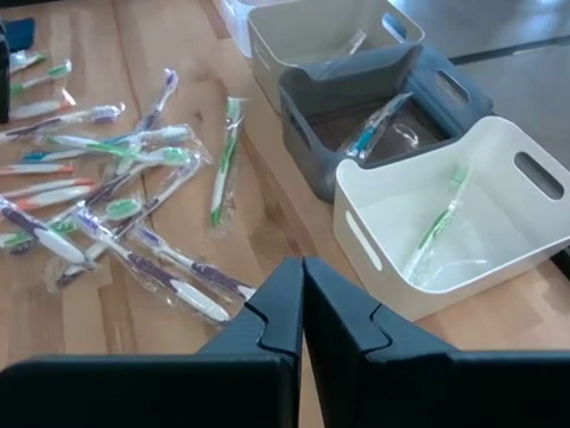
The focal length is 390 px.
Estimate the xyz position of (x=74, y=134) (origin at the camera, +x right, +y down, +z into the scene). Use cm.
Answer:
(-25.1, -9.4, 44.7)

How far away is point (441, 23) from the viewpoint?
7.580ft

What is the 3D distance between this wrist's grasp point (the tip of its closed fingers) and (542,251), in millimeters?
272

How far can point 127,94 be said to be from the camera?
1.640 ft

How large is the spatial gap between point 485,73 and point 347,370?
2315mm

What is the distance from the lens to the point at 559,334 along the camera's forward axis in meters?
0.338

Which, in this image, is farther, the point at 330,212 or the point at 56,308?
the point at 330,212

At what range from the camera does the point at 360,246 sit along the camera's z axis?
0.329 m

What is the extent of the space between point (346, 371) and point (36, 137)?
498 mm

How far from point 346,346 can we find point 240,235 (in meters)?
0.318

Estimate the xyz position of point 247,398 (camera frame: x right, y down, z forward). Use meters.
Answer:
(-0.003, 0.016, 0.034)

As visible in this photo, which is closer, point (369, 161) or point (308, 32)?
point (369, 161)

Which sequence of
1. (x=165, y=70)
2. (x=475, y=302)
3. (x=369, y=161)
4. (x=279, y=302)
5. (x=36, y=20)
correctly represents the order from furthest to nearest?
(x=36, y=20), (x=165, y=70), (x=369, y=161), (x=475, y=302), (x=279, y=302)

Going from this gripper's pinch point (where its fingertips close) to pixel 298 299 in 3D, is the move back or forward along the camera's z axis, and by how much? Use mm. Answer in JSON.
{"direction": "back", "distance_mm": 31}

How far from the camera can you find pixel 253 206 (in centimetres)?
40.3

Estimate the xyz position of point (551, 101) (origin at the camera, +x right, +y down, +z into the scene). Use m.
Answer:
(1.282, -0.540, 1.875)

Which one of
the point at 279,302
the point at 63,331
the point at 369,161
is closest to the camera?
the point at 279,302

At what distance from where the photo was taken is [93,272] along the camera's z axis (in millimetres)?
347

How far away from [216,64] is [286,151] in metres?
0.196

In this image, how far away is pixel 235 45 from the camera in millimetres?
578

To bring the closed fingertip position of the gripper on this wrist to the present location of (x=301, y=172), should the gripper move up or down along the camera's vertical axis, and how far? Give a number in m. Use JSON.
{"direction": "up", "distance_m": 0.063}

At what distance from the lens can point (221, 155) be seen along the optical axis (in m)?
0.443

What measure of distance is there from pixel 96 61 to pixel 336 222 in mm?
430

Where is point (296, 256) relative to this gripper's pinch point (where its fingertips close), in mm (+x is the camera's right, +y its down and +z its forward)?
(4, 23, 262)

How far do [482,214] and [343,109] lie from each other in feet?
0.670

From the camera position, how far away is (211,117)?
1.580ft
